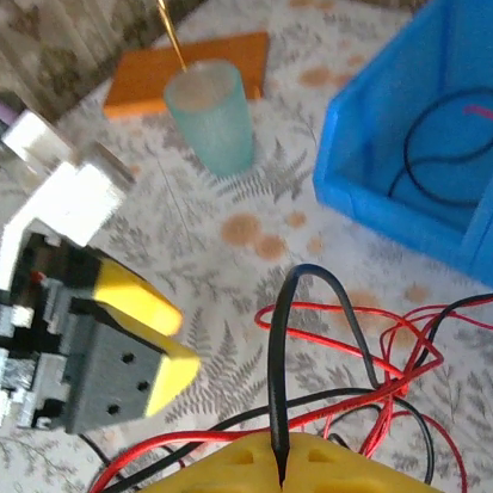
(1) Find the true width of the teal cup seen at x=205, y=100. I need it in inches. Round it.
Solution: 3in
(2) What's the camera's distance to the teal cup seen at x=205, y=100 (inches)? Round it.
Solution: The teal cup seen at x=205, y=100 sits about 17in away.
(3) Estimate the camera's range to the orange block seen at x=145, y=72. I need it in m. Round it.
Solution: About 0.63m from the camera.
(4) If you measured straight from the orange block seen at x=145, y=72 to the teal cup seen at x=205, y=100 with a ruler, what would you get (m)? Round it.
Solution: Straight line: 0.25m.
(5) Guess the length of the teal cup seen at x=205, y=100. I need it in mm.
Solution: Estimated 114mm.
